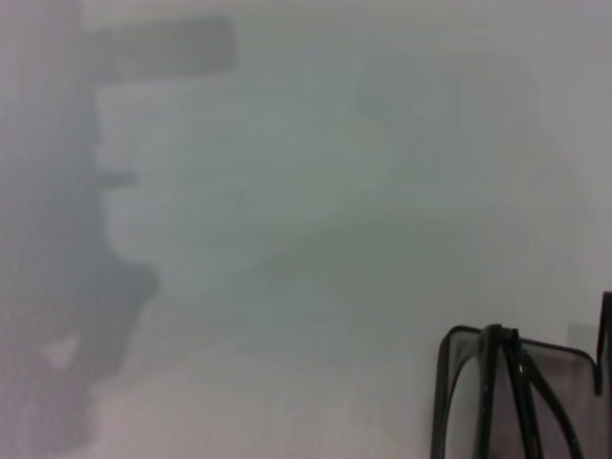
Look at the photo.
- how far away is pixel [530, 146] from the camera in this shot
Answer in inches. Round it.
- Somewhere near 13 inches.
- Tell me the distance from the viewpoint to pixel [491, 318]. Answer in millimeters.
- Close to 273 millimeters.
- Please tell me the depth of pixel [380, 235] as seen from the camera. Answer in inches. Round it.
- Approximately 11 inches.
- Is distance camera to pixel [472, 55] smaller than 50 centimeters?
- Yes.
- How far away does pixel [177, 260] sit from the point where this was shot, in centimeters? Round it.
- The depth is 27 centimeters.
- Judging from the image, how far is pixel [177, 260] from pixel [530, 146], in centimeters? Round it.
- 20 centimeters or so.
